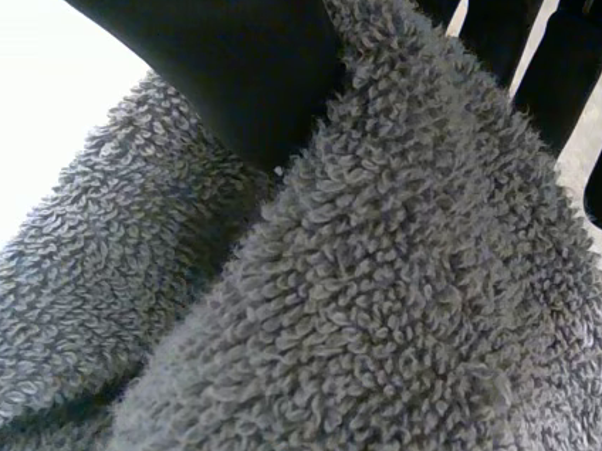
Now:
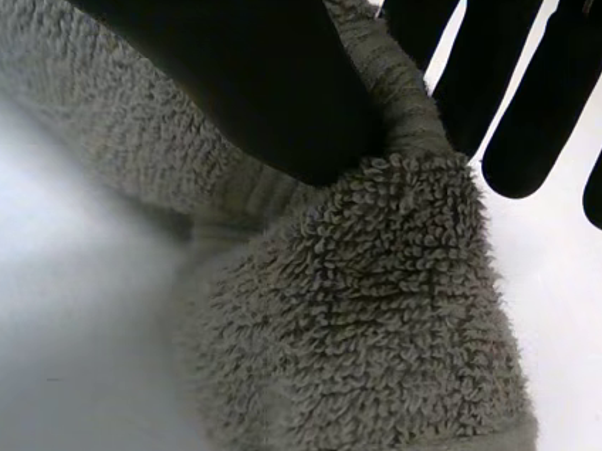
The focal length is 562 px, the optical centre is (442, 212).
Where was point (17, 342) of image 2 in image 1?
out of view
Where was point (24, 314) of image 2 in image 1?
out of view
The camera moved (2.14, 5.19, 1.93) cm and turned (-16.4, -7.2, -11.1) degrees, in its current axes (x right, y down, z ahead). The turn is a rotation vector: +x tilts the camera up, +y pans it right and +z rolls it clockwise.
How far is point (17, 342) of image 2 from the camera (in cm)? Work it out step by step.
Match in image 1: out of view, so can't triangulate
Depth ≈ 14.1 cm
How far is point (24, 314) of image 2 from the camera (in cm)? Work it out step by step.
Match in image 1: out of view, so can't triangulate
Depth ≈ 14.5 cm
